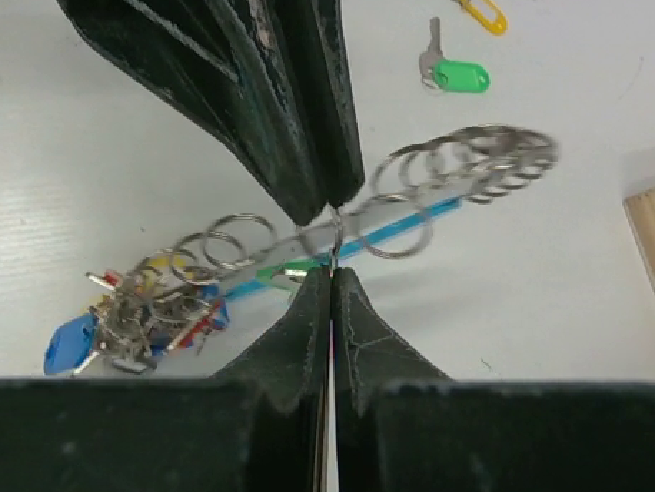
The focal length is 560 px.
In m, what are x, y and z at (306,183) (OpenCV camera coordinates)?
(-0.004, -0.014, 0.122)

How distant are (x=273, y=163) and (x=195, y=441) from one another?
10.0 centimetres

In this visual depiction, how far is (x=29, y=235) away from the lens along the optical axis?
278 millimetres

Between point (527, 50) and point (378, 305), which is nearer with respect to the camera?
point (378, 305)

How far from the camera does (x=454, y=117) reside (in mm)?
384

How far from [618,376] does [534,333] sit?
7.6 centimetres

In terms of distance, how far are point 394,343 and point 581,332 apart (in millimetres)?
336

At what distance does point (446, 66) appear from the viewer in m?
0.385

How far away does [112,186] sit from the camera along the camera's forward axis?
0.296m

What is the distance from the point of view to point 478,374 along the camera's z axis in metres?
0.350

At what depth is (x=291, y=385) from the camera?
0.247ft

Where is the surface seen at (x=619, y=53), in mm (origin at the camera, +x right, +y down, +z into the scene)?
(250, -164, 459)

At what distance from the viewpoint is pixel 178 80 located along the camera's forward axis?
13.8 centimetres

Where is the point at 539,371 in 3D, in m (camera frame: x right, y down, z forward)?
(0.139, 0.082, 0.365)

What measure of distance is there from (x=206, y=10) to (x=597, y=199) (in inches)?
14.91

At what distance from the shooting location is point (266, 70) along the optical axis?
4.27 inches

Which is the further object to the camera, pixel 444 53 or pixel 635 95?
pixel 635 95

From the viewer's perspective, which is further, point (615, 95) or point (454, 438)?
point (615, 95)

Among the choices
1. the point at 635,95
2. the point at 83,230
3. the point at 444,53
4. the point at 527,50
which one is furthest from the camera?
the point at 635,95

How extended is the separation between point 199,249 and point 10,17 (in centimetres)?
16.1

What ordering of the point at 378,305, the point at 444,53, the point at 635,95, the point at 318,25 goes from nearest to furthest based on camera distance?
1. the point at 318,25
2. the point at 378,305
3. the point at 444,53
4. the point at 635,95

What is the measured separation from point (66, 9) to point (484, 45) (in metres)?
0.344

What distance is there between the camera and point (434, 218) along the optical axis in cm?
35.5
